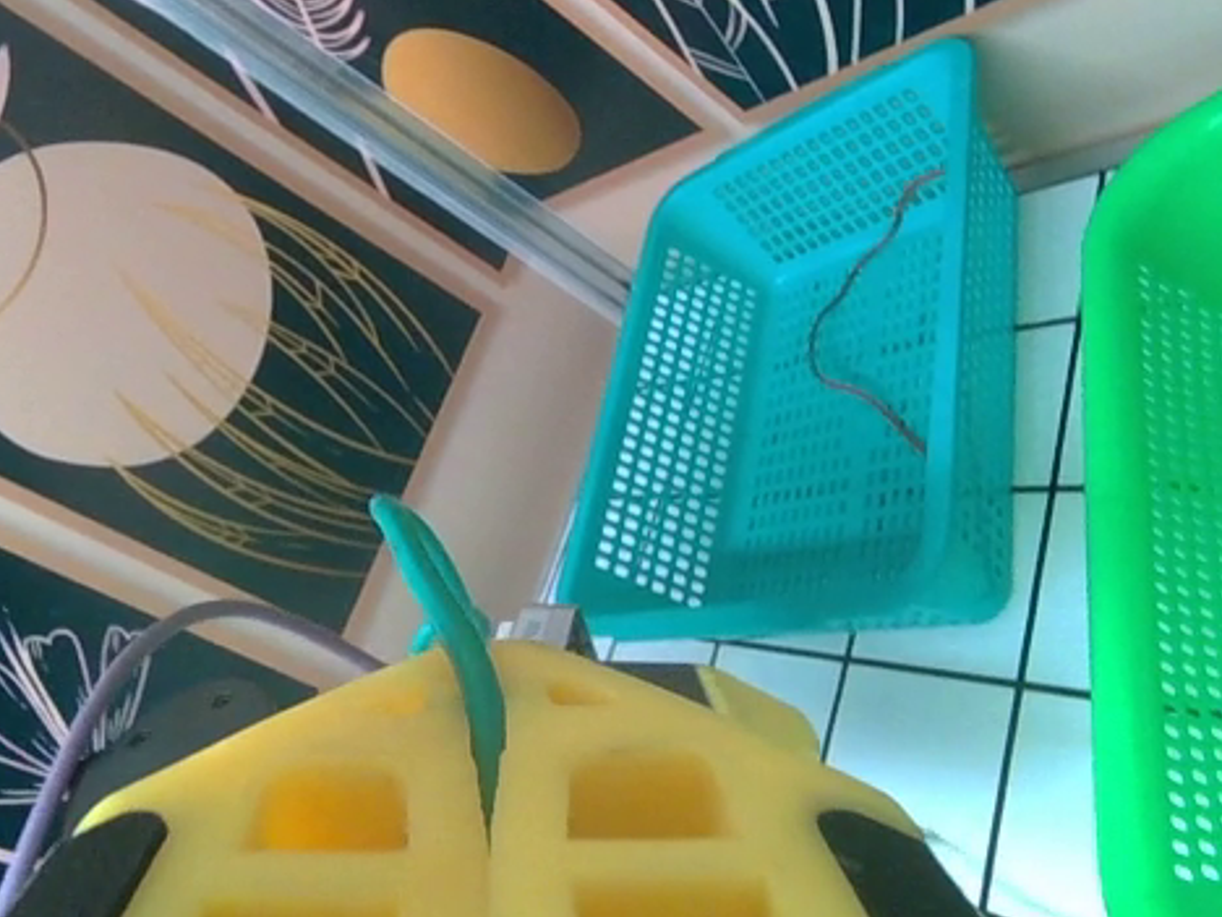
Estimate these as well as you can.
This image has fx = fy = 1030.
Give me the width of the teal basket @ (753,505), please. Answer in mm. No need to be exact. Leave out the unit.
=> 246
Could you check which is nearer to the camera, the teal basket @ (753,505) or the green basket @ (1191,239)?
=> green basket
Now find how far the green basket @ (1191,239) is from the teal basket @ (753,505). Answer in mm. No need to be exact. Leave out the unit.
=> 307
